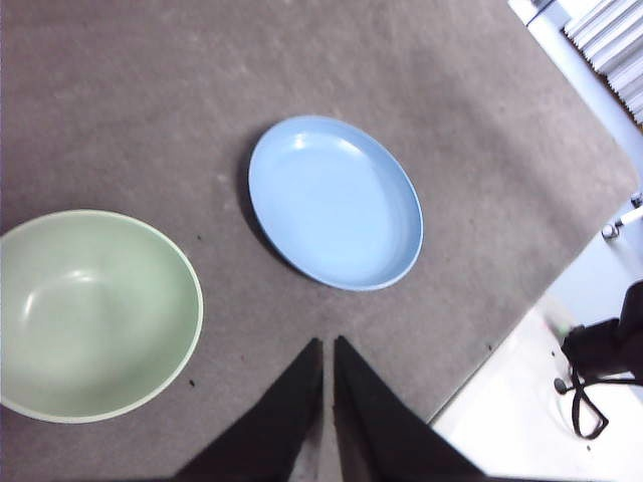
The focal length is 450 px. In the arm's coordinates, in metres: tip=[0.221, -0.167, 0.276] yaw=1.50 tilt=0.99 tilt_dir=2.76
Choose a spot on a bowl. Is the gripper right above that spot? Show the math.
Bowl: pixel (90, 311)
Where the gripper would land: (181, 463)
Offset right in the image: about -0.082 m
Offset up in the image: about 0.097 m
Image right, in the arm's axes = (cos(yaw), sin(yaw)) = (cos(1.50), sin(1.50)) = (0.071, 0.997)
Image up, in the arm's axes = (-sin(yaw), cos(yaw)) = (-0.997, 0.071)
Move = offset right * image right + offset up * image up = -0.082 * (0.071, 0.997) + 0.097 * (-0.997, 0.071) = (-0.103, -0.075) m
Target = tip + move = (0.221, -0.167) + (-0.103, -0.075) = (0.118, -0.242) m
Distance to move = sqrt((-0.103)^2 + (-0.075)^2) = 0.127 m
Lined up (within 0.02 m)? 0.127 >= 0.02, so no
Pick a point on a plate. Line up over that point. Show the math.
Plate: pixel (336, 201)
Where the gripper would land: (181, 463)
Offset right in the image: about 0.117 m
Offset up in the image: about 0.255 m
Image right, in the arm's axes = (cos(yaw), sin(yaw)) = (cos(1.50), sin(1.50)) = (0.071, 0.997)
Image up, in the arm's axes = (-sin(yaw), cos(yaw)) = (-0.997, 0.071)
Move = offset right * image right + offset up * image up = 0.117 * (0.071, 0.997) + 0.255 * (-0.997, 0.071) = (-0.246, 0.135) m
Target = tip + move = (0.221, -0.167) + (-0.246, 0.135) = (-0.025, -0.032) m
Distance to move = sqrt((-0.246)^2 + 0.135^2) = 0.281 m
Lined up before moving (within 0.02 m)? 0.281 >= 0.02, so no
